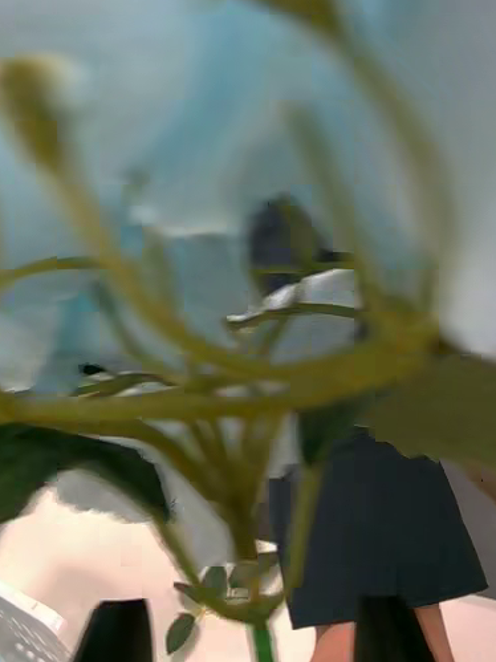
Check if the point at x=16, y=614 is closer to camera than the point at x=145, y=532. Reply YES or NO.
YES
Which is closer to the camera if you compare the point at x=31, y=644 and the point at x=215, y=646?
The point at x=215, y=646
How much distance separates the camera from the point at x=66, y=617 in millimeters?
638mm
Report the point-to-point distance between the point at x=31, y=644 and the point at x=66, y=617. Use millimeters.
50mm
how far away is the point at x=215, y=646 from the point at x=16, y=614
Use millimeters.
234mm
